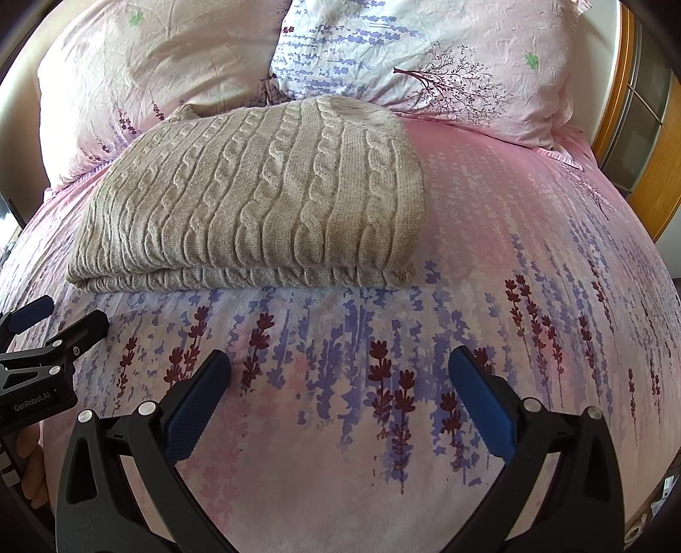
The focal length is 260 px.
Checking: how far is point column 144, row 154 from my camera right now? Answer in a sentence.
=> Its depth is about 5.6 in.
is the camera less than 7 in away from point column 257, row 194
=> yes
depth of point column 335, row 176
Answer in a sentence.
=> It's 4.7 in away.
Tell me the distance from the viewpoint to point column 534, row 372. Tell me briefly.
=> Roughly 4.0 in.
Point column 339, row 346 is further than point column 351, row 474 by how much? Tell me briefly.
=> Around 1.3 in, I think.
